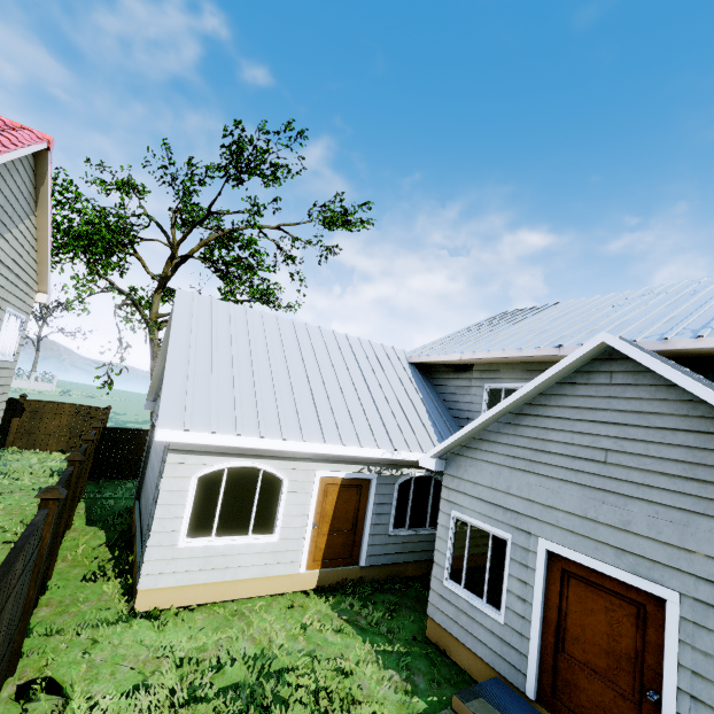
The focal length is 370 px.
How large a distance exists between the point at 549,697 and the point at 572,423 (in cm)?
391

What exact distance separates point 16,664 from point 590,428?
8671mm

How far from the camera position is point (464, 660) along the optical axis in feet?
20.9

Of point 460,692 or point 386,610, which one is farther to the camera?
point 386,610

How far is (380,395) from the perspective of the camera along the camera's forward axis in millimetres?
10658

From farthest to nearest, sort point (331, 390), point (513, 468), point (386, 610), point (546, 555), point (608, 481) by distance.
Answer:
point (331, 390), point (386, 610), point (513, 468), point (546, 555), point (608, 481)

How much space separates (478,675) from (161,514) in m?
6.20

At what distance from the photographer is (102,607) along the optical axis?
261 inches

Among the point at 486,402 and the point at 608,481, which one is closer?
the point at 608,481

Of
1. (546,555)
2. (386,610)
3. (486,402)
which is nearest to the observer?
(546,555)

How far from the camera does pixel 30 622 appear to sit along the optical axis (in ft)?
19.6

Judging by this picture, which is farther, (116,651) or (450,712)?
(116,651)

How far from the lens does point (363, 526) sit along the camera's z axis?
9.11 metres

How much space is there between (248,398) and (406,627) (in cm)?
576

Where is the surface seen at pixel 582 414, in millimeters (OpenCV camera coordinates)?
(3428, 895, 5572)

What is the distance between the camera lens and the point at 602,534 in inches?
197

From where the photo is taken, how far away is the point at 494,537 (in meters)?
6.41

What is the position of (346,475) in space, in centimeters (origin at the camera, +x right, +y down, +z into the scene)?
(-27, 289, 884)

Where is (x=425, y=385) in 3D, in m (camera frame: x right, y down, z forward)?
(2.30, 0.98, 12.38)

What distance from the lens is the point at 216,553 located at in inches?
286

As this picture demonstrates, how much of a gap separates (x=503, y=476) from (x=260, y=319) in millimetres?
7530

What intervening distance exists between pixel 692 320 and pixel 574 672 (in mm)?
6839

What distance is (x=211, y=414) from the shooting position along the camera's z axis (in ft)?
23.4
